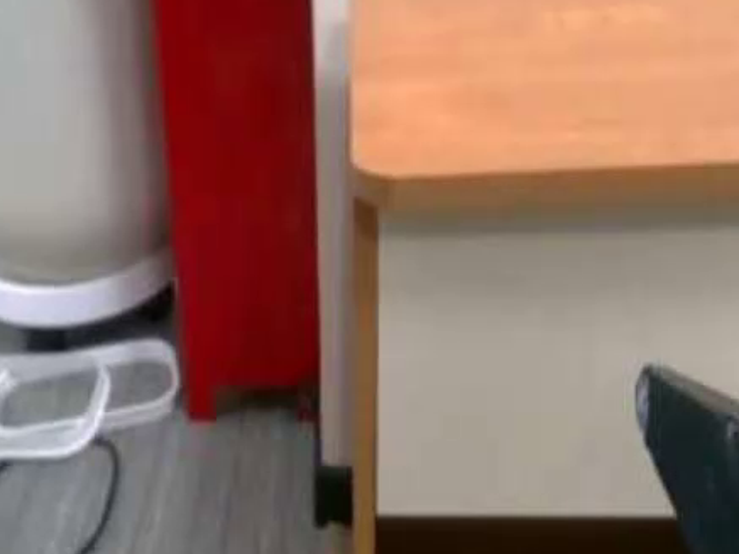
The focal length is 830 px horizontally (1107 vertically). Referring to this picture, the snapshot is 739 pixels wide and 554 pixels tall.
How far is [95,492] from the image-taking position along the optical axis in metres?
0.920

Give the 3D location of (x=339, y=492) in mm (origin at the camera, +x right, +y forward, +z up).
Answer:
(-35, 882, -173)

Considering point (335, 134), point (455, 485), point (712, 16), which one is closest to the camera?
point (455, 485)

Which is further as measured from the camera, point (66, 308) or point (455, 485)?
point (66, 308)

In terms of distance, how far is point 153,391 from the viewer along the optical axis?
1.057 meters

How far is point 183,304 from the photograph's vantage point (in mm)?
981

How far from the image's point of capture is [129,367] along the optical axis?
1.090 m

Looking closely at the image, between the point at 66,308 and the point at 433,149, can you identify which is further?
the point at 66,308

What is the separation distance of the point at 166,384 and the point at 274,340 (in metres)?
0.165

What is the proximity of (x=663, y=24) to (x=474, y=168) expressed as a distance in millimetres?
225

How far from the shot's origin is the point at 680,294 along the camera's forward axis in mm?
435

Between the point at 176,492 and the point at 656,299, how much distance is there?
2.076 ft

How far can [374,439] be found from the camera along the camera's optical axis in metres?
0.465

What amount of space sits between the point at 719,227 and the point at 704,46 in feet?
0.446

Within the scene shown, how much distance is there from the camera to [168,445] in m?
0.987

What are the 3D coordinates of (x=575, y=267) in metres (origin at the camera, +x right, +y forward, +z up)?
(0.097, 0.428, 0.002)

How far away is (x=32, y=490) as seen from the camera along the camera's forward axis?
921mm

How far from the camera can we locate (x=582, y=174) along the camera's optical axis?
0.401 m

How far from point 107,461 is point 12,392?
18.9cm

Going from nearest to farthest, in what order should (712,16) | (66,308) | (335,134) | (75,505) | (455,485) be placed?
(455,485)
(712,16)
(335,134)
(75,505)
(66,308)

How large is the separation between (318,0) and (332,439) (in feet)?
1.103

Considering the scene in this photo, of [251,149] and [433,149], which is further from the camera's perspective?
[251,149]

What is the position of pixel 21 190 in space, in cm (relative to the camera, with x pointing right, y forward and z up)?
(-44.2, 100.2, 8.6)
